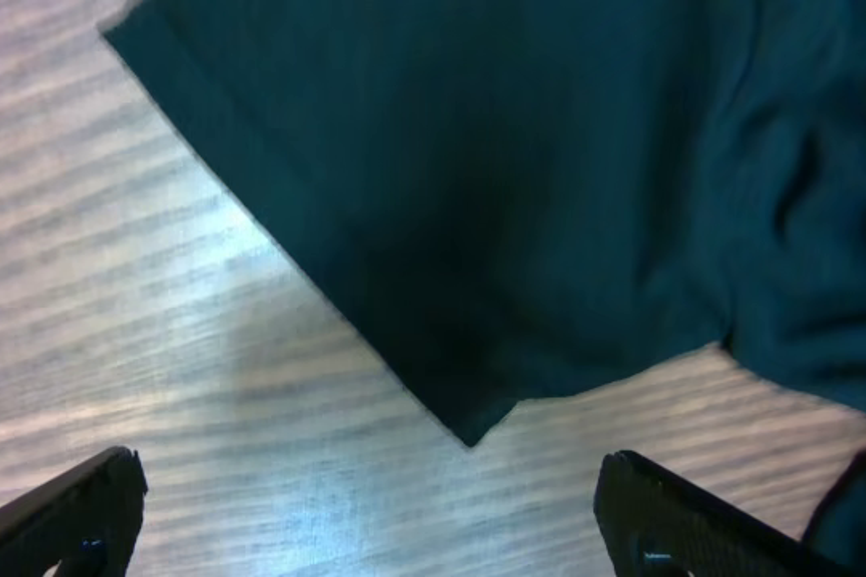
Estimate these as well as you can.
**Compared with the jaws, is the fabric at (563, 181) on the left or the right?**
Right.

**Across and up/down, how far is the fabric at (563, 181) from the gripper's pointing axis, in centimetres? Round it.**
5 centimetres to the right; 4 centimetres up.

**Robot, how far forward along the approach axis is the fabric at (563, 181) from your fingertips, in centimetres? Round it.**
7 centimetres.

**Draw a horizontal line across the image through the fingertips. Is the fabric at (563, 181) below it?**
No.

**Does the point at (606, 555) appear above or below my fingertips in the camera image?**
Below.

